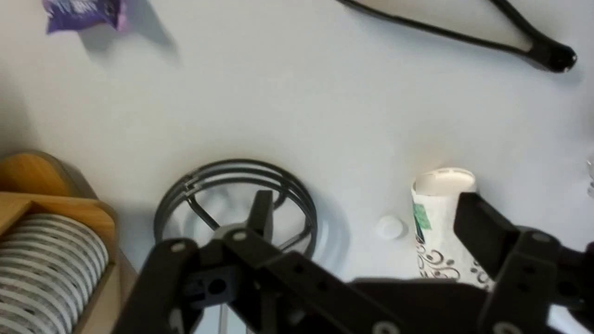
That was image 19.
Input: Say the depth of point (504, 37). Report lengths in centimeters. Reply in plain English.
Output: Seen from the camera, point (504, 37) lies at a depth of 30.2 centimeters.
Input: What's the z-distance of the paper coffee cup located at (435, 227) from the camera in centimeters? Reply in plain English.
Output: From where the picture was taken, the paper coffee cup located at (435, 227) is about 32.2 centimeters away.
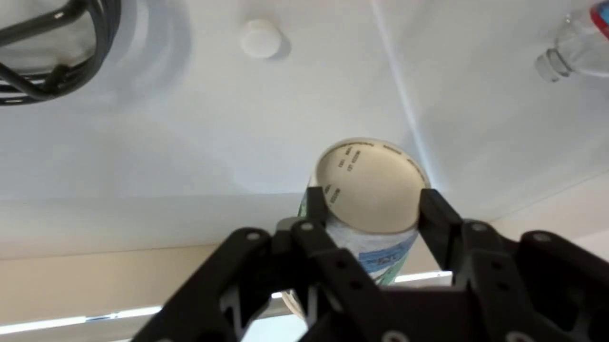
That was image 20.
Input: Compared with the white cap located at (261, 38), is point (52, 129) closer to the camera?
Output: Nope
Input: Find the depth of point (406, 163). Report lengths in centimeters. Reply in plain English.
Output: The distance between the lens and point (406, 163) is 18.1 centimeters.
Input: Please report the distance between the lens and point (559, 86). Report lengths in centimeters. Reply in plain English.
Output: Point (559, 86) has a depth from the camera of 35.1 centimeters.
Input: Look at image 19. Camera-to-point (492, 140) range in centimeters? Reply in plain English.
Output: The estimated depth of point (492, 140) from the camera is 35.3 centimeters.
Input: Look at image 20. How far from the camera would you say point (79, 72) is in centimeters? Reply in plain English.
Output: Relative to the camera, point (79, 72) sits at a depth of 22.3 centimeters.
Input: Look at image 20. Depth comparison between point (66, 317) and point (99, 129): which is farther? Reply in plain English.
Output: Measured from the camera, the farther of point (66, 317) and point (99, 129) is point (66, 317).
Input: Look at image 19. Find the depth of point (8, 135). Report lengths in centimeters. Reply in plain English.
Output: Point (8, 135) appears at a camera distance of 28.5 centimeters.
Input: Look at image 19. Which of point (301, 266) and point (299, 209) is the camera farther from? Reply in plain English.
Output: Between point (301, 266) and point (299, 209), the object deeper in the scene is point (299, 209).
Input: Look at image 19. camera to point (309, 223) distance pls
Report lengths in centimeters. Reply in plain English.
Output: Point (309, 223) is at a depth of 32.9 centimeters.
